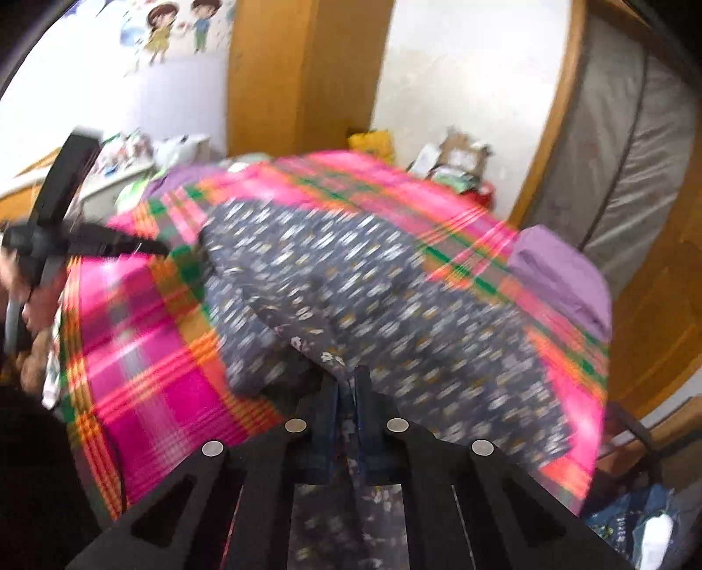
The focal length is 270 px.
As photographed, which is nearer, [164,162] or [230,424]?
[230,424]

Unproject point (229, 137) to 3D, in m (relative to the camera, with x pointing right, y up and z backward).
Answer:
(-0.771, 1.040, -1.365)

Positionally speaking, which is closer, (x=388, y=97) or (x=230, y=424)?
(x=230, y=424)

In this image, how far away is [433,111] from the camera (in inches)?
44.27

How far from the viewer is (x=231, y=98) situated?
45.18 inches

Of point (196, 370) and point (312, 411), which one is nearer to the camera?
point (312, 411)

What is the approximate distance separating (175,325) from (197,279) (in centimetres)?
6.8

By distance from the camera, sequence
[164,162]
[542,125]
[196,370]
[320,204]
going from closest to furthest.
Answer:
[196,370]
[320,204]
[542,125]
[164,162]

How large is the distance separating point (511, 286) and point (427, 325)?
210 millimetres

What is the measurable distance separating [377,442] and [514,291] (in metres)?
0.347

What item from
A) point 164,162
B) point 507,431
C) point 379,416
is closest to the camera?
point 379,416

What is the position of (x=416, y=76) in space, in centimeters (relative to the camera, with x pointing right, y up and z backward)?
(35.5, 121.0, -105.6)

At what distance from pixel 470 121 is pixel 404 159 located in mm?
468

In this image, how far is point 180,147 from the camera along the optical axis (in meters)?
1.114

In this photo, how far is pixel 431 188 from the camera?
55.7cm

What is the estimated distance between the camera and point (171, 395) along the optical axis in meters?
0.173

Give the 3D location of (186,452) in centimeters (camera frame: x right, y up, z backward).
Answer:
(-11.7, -10.9, -14.5)

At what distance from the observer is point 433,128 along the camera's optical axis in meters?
1.178

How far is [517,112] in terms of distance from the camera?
2.763 feet

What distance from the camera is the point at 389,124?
133.5 centimetres

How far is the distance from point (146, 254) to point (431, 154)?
1.285 metres

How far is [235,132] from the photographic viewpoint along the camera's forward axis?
1.294 metres

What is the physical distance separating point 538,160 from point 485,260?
1.024m
